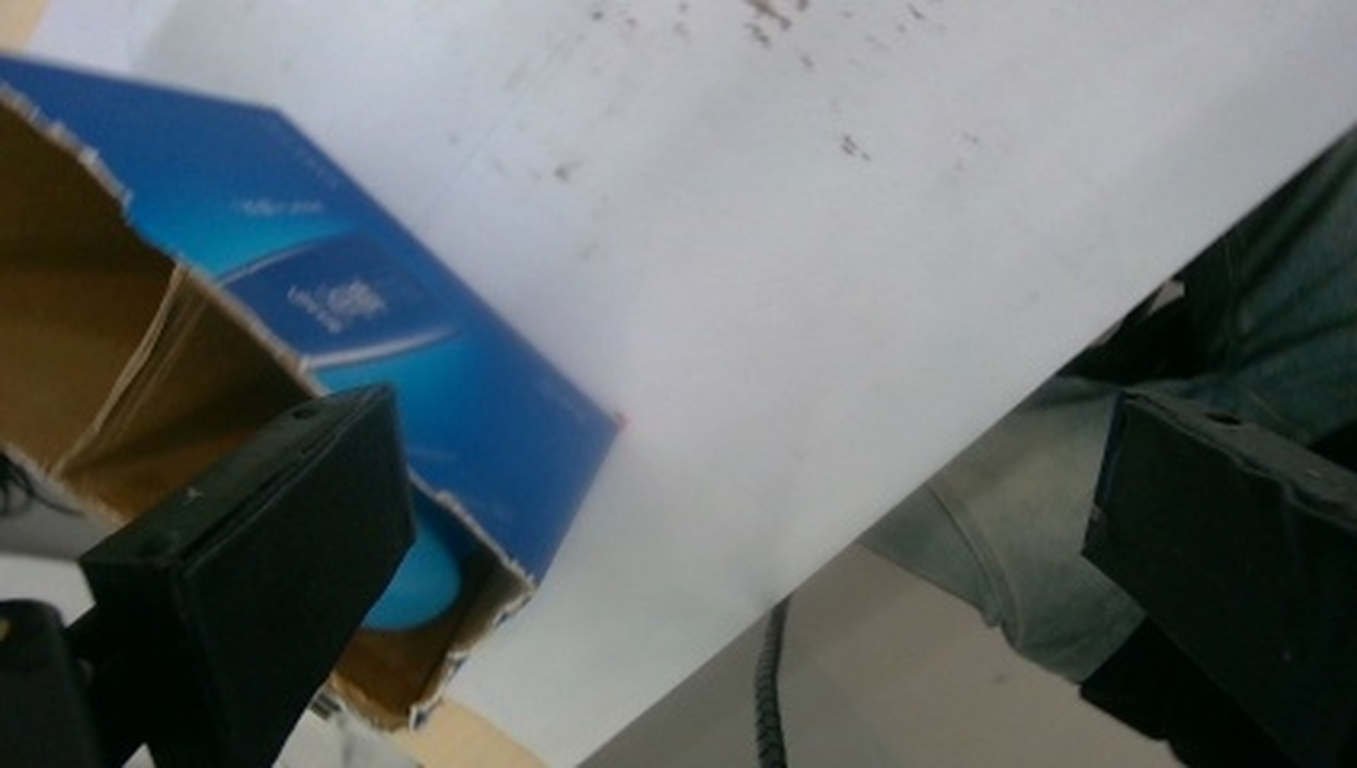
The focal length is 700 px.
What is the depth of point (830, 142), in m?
0.340
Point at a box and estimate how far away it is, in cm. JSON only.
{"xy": [222, 292], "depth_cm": 22.1}
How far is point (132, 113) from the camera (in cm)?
25.7
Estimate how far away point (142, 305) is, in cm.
32.7
